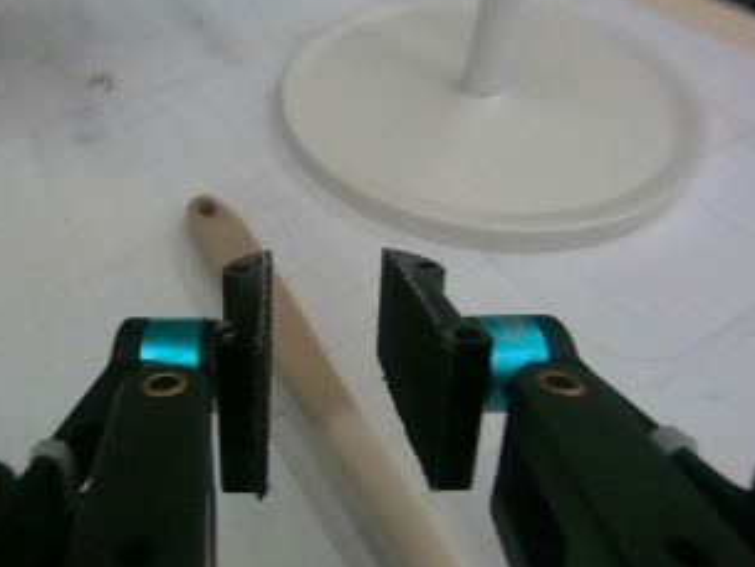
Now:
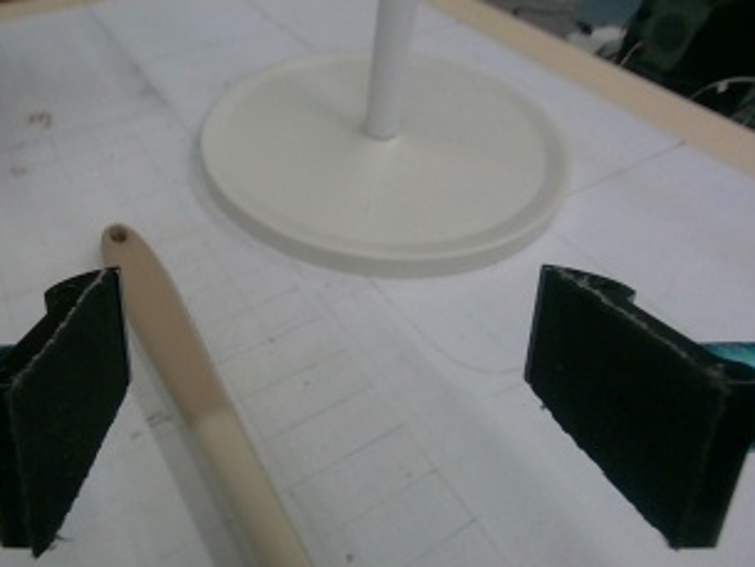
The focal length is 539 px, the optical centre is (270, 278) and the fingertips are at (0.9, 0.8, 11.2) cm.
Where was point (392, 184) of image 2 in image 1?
[502, 146]
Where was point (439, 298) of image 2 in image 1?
[568, 275]
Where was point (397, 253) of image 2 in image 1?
[518, 225]
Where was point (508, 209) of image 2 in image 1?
[640, 173]
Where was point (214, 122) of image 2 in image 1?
[293, 80]
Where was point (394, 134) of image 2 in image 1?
[498, 90]
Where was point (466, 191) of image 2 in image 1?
[589, 154]
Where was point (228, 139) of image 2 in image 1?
[313, 99]
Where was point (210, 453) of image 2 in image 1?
[338, 451]
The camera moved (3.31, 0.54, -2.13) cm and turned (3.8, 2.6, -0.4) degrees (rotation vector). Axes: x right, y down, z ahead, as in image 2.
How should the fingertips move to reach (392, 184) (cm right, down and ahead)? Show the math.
In image 1: (502, 146)
Lens distortion: small
With the camera's turn undone = (502, 146) rotated by (-3.8, -2.6, 0.4) degrees = (471, 187)
Disparity in x = 471 - 392 = 79 px
Pixels from centre = 471 - 270 = 201 px
Depth = (focal length * move right - pixels from centre * move ahead) / disparity = (539 * 3.31 - 201 * (-2.13)) / 79 = (1784.09 - (-428.13)) / 79 = 2212.22 / 79 = 28.0 cm
Right of the camera = (x - centre x) * depth / focal length = (392 - 270) * 28.0 / 539 = 6.3 cm
Down from the camera = (y - centre y) * depth / focal length = (184 - 278) * 28.0 / 539 = -4.9 cm
Offset = (right, down, depth) - fingertips = (6.3, -4.9, 28.0) - (0.9, 0.8, 11.2) = (5.4, -5.7, 16.8) cm
Between the fingers? no
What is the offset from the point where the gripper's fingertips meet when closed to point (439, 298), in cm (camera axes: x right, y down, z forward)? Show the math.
In image 1: (568, 275)
Lens distortion: small
With the camera's turn undone = (568, 275) rotated by (-3.8, -2.6, 0.4) degrees = (537, 312)
Disparity in x = 537 - 439 = 98 px
Pixels from centre = 537 - 270 = 267 px
Depth = (focal length * move right - pixels from centre * move ahead) / disparity = (539 * 3.31 - 267 * (-2.13)) / 98 = (1784.09 - (-568.71)) / 98 = 2352.8 / 98 = 24.0 cm
Right of the camera = (x - centre x) * depth / focal length = (439 - 270) * 24.0 / 539 = 7.5 cm
Down from the camera = (y - centre y) * depth / focal length = (298 - 278) * 24.0 / 539 = 0.9 cm
Offset = (right, down, depth) - fingertips = (7.5, 0.9, 24.0) - (0.9, 0.8, 11.2) = (6.6, 0.1, 12.8) cm
Between the fingers? no
